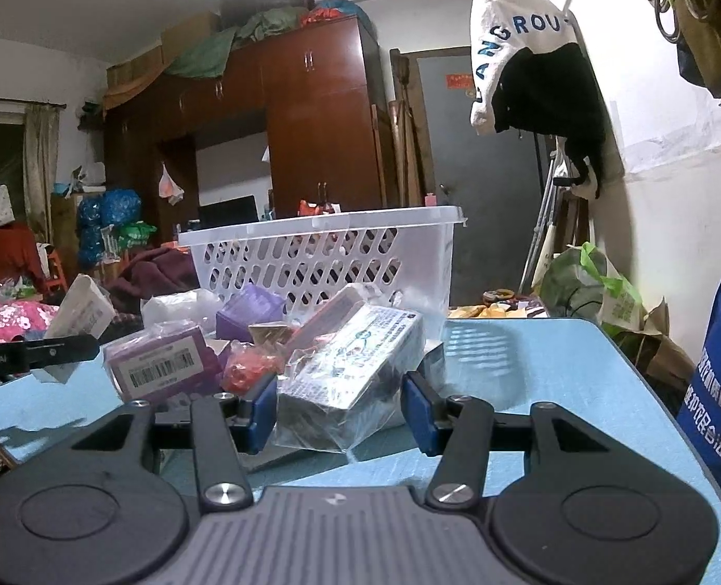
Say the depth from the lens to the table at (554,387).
25 cm
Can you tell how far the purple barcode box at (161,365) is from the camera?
19 cm
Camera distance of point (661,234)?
77 cm
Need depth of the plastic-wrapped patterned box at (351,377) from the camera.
13 cm
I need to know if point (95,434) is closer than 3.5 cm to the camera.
no
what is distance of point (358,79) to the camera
233 cm
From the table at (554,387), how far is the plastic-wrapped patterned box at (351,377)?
19 cm
